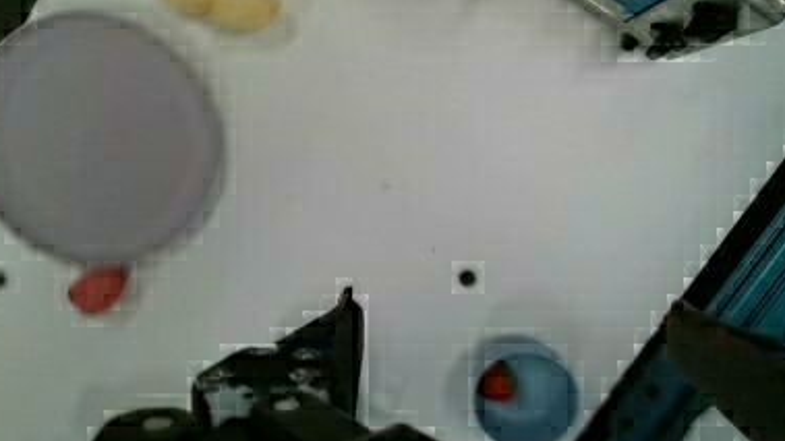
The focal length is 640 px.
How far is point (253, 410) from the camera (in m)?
0.10
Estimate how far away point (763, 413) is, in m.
0.13
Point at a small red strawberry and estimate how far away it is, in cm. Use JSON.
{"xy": [498, 388], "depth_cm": 50.8}
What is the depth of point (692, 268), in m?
0.52
